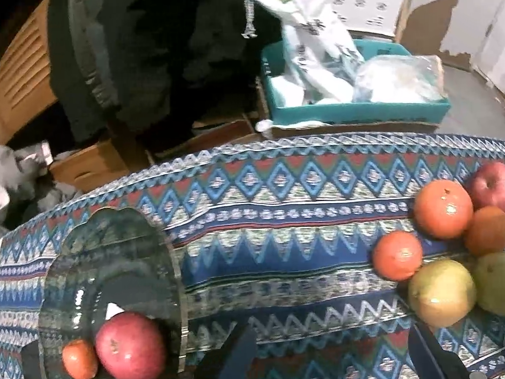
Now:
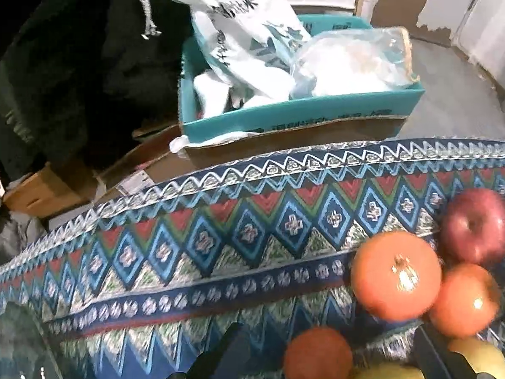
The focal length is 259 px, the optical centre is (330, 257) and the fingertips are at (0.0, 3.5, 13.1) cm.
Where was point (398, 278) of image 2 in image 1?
[445, 203]
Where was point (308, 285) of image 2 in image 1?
[384, 214]
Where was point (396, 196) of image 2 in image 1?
[438, 167]
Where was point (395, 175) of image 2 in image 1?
[437, 154]
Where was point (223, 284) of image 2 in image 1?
[326, 206]
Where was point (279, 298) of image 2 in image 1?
[366, 220]
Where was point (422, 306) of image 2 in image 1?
[460, 227]
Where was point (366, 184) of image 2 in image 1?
[419, 157]
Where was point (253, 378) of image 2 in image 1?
[348, 271]
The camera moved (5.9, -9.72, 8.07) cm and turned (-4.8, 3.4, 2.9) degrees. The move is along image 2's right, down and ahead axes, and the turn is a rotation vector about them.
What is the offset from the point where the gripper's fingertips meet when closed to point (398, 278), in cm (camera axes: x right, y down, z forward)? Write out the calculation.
Same point in image 1: (445, 203)
Lens distortion: too large to triangulate
Depth by eye: about 16.3 cm
Right of the camera = (x - centre x) * depth / focal length = (398 - 330) * 16.3 / 259 = 4.3 cm
Down from the camera = (y - centre y) * depth / focal length = (278 - 257) * 16.3 / 259 = 1.3 cm
Offset = (right, down, depth) - fingertips = (4.3, 1.3, 16.3) - (0.0, 3.5, 13.1) = (4.3, -2.2, 3.2) cm
Would the fingertips close on that exact spot? no
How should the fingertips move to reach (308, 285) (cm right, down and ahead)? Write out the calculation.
Same point in image 1: (384, 214)
Lens distortion: small
With the camera's turn undone = (384, 214) rotated by (4.8, -3.4, -2.9) degrees = (366, 190)
Disparity in y = 190 - 285 = -95 px
Pixels from centre = 190 - 257 = -67 px
Depth = (focal length * move down - pixels from centre * move ahead) / disparity = (259 * (-9.72) - (-67) * 8.07) / (-95) = (-2517.48 - (-540.69)) / (-95) = -1976.79 / (-95) = 20.8 cm
Right of the camera = (x - centre x) * depth / focal length = (308 - 330) * 20.8 / 259 = -1.8 cm
Down from the camera = (y - centre y) * depth / focal length = (285 - 257) * 20.8 / 259 = 2.2 cm
Offset = (right, down, depth) - fingertips = (-1.8, 2.2, 20.8) - (0.0, 3.5, 13.1) = (-1.8, -1.3, 7.7) cm
Would the fingertips close on that exact spot? no
